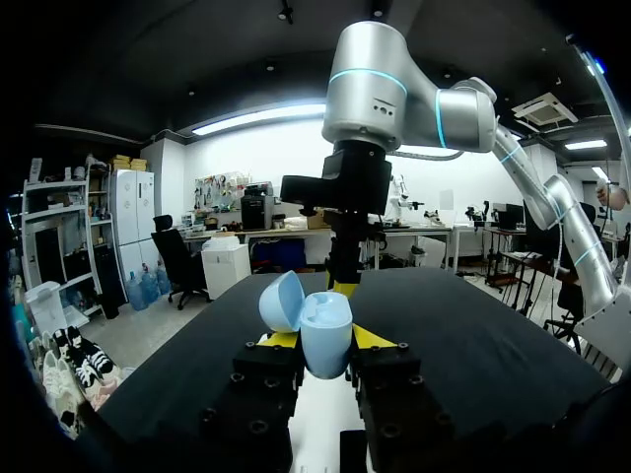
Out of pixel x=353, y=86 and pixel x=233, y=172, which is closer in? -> Pixel x=353, y=86
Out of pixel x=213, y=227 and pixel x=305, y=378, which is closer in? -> Pixel x=305, y=378
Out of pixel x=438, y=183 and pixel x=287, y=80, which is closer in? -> Pixel x=287, y=80
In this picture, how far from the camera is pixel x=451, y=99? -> 0.18 m
